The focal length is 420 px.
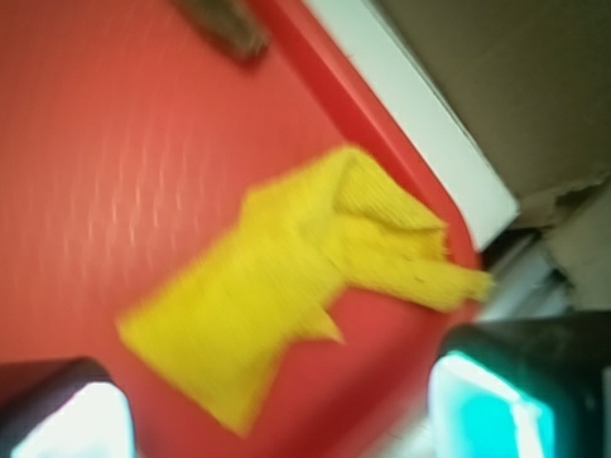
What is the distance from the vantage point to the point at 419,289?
19.6 centimetres

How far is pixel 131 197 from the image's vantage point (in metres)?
0.185

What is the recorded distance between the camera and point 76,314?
0.174 metres

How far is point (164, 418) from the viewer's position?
0.583 feet

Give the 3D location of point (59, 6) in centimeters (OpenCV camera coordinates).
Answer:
(-11.6, -10.6, 18.5)

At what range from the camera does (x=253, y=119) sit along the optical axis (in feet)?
0.662

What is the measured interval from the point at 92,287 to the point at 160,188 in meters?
0.053

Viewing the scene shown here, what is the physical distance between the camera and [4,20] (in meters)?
0.178

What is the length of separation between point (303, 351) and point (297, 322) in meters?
0.017

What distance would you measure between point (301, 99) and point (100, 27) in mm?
101

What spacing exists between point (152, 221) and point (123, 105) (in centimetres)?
5.6

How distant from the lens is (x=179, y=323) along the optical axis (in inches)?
6.96

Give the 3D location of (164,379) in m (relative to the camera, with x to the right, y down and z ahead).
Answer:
(-0.062, 0.067, 0.179)

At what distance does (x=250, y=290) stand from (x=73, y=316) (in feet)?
0.256

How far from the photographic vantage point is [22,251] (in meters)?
0.171

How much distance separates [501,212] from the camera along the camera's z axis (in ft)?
0.770

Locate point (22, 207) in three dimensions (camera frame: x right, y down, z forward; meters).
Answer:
(-0.124, -0.010, 0.173)

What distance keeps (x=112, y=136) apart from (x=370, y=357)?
0.159 metres
